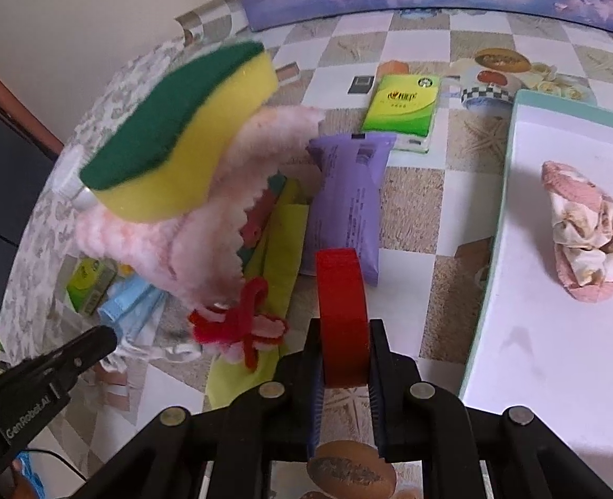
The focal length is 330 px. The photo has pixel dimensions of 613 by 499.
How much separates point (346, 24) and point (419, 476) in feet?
1.417

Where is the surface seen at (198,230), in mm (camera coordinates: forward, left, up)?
(144, 50, 9)

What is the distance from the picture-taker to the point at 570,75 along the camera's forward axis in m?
0.183

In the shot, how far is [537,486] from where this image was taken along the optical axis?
0.038m

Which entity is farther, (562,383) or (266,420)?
(562,383)

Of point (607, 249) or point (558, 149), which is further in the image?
point (558, 149)

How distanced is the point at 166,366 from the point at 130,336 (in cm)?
4.0

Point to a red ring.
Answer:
(340, 309)

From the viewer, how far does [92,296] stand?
280 millimetres

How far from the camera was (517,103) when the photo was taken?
170 millimetres

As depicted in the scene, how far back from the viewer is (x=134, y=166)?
102 mm

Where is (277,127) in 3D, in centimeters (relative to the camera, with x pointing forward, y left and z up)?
(14.9, 1.5, 5.9)

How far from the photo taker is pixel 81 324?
0.965ft

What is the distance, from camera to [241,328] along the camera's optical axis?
167 mm

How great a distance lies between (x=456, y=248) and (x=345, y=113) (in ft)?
0.488

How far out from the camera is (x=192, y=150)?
0.112m

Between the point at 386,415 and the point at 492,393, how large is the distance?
109 mm

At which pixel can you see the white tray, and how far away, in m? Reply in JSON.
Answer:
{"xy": [600, 346], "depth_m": 0.119}

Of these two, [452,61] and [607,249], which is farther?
[452,61]
